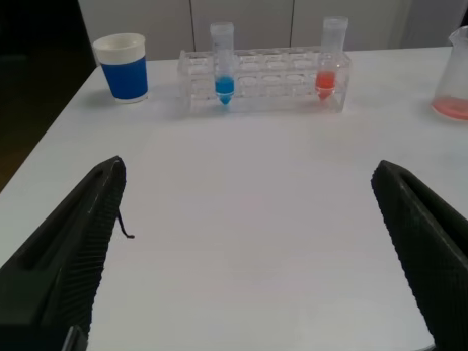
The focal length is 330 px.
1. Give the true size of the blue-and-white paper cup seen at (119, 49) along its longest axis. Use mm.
approximately 105 millimeters
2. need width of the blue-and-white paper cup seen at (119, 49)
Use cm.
approximately 6.2 centimeters
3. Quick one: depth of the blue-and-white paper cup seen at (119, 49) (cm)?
approximately 47.0 centimeters
